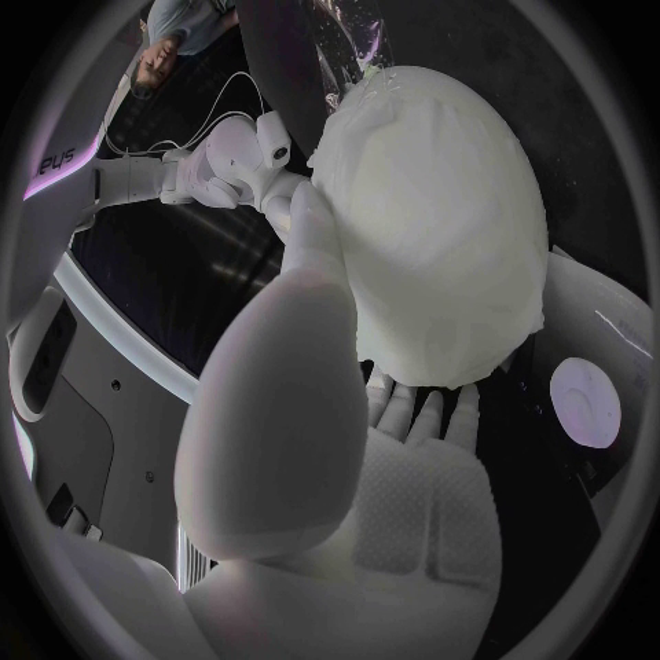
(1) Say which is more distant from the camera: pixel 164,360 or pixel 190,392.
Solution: Pixel 190,392, I'd say.
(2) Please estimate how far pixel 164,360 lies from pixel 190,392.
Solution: 0.33 metres or so.
